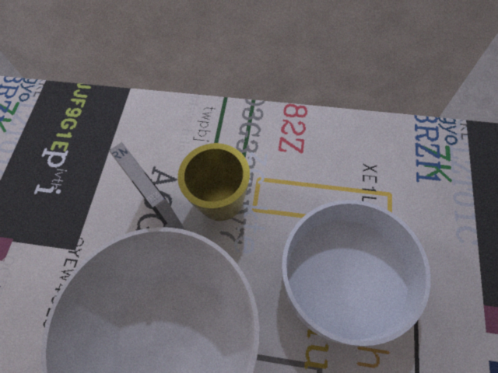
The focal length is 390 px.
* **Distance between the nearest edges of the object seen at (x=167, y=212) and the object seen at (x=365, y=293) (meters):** 0.069
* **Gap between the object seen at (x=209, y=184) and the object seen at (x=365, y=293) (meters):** 0.039
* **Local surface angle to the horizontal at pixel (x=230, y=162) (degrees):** 82
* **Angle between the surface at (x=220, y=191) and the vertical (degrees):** 90
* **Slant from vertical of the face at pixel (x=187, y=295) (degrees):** 90
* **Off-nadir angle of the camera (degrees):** 25
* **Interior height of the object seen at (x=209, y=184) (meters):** 0.039
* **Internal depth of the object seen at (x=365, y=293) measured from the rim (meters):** 0.028
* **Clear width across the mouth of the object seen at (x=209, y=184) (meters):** 0.039
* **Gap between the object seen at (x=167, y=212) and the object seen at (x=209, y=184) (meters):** 0.011
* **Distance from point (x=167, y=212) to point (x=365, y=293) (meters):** 0.140
